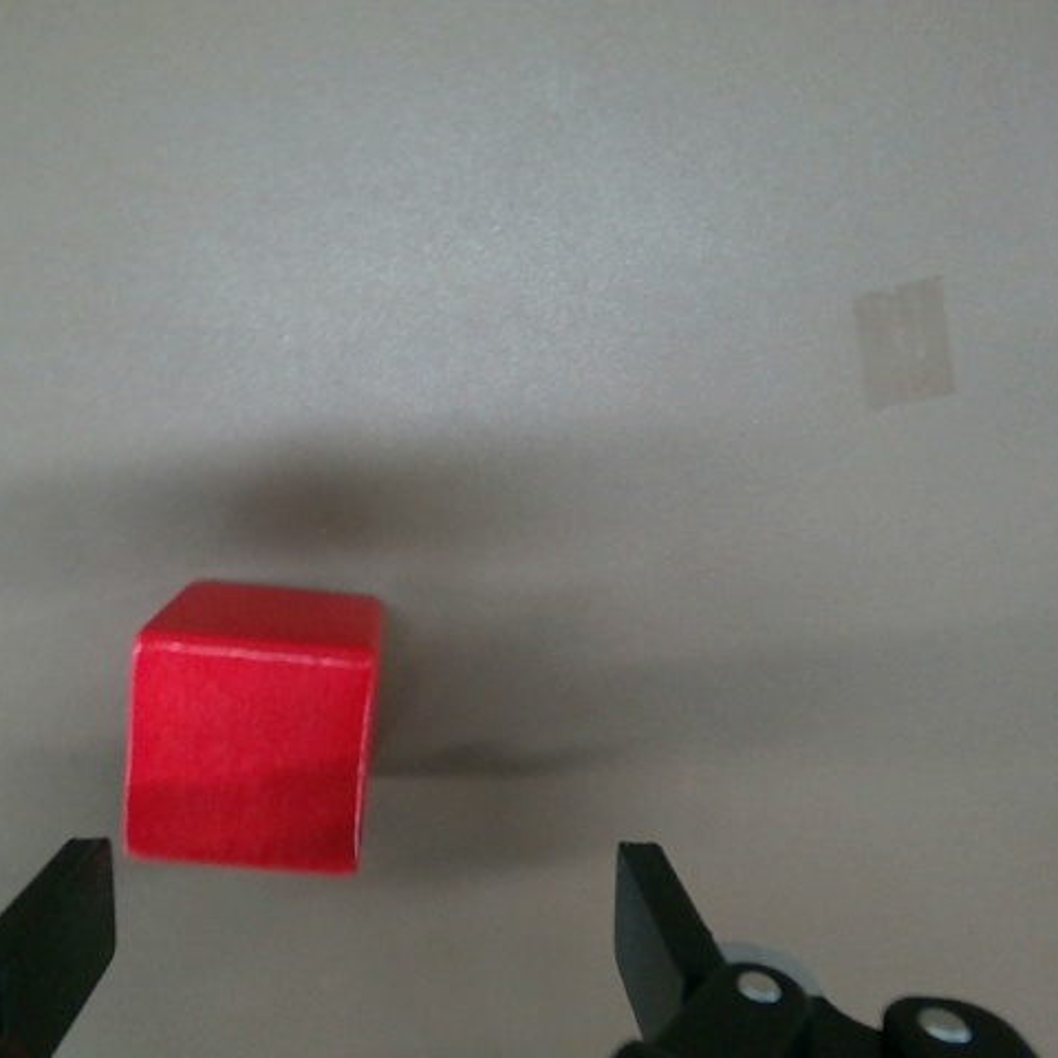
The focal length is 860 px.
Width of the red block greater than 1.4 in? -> yes
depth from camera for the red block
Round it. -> That's 7 in.
